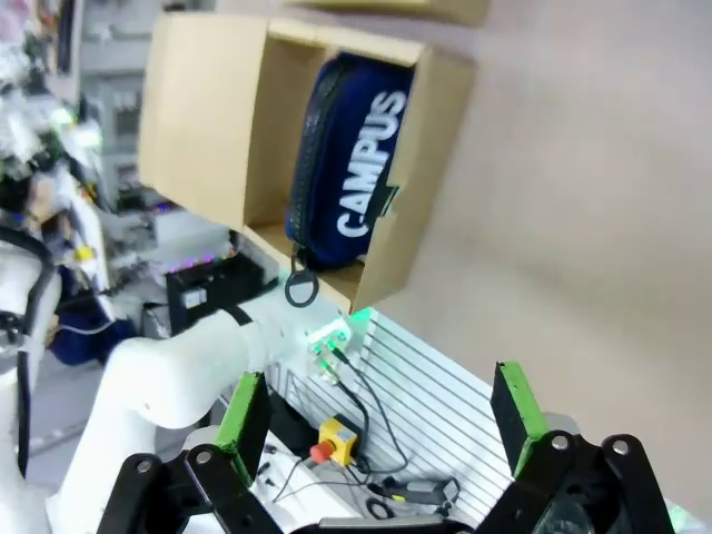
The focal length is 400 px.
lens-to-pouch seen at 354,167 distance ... 36.9 centimetres
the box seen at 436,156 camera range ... 33.7 centimetres
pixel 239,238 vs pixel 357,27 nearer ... pixel 357,27
